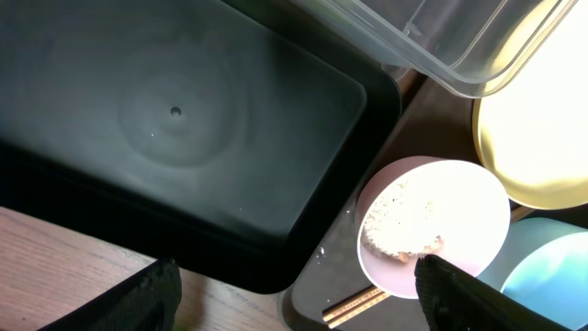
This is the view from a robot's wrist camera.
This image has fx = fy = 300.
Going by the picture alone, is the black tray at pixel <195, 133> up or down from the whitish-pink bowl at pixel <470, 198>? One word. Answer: up
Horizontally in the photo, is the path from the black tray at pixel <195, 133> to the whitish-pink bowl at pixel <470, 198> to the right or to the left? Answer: right
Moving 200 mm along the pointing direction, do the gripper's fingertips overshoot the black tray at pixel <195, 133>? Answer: Yes.
